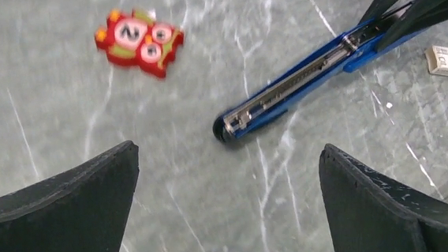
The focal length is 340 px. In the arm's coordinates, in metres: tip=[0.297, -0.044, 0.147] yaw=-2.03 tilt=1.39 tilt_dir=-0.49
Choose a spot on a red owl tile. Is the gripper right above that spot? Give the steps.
Red owl tile: at (139, 40)
Going straight down, the gripper lands at: (204, 214)
Error right in the picture ≈ -0.070 m
Error up in the picture ≈ 0.144 m
Picture right, in the arm's axes = (cos(yaw), sin(yaw)) = (cos(-2.03), sin(-2.03)) = (-0.443, -0.896)
Picture up, in the arm's axes = (-sin(yaw), cos(yaw)) = (0.896, -0.443)
Move = error right * picture right + error up * picture up = -0.070 * (-0.443, -0.896) + 0.144 * (0.896, -0.443) = (0.160, -0.001) m
Goal = tip + move = (0.297, -0.044) + (0.160, -0.001) = (0.457, -0.045) m
Distance to move = sqrt(0.160^2 + (-0.001)^2) = 0.160 m
Lined up (within 0.02 m)? 0.160 >= 0.02, so no
